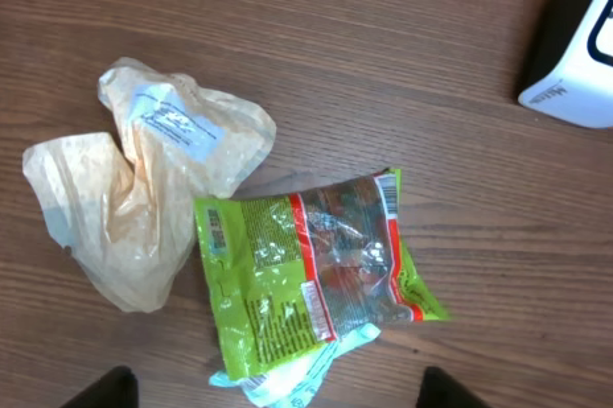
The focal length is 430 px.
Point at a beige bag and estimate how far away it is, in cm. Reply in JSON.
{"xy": [197, 134], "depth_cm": 31.5}
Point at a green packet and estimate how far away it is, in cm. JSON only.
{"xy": [309, 277], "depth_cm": 34.0}
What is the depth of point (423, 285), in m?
0.371
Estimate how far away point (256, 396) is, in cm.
34.5
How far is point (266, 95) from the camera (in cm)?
36.5
